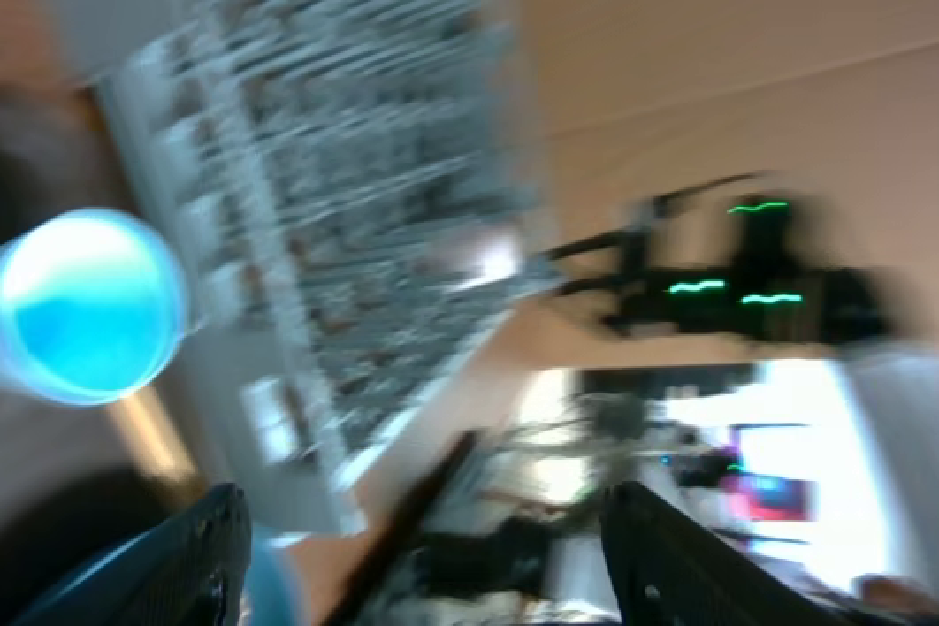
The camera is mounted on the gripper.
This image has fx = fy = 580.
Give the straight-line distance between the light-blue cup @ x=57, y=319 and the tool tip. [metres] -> approx. 0.251m
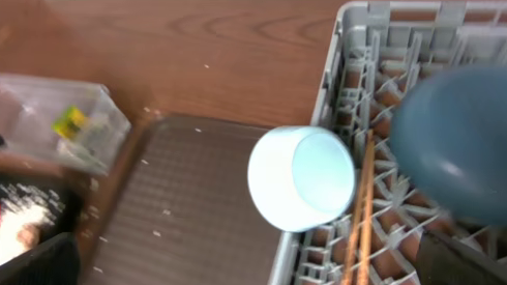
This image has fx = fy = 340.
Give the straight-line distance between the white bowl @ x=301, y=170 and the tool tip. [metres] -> approx. 0.238m
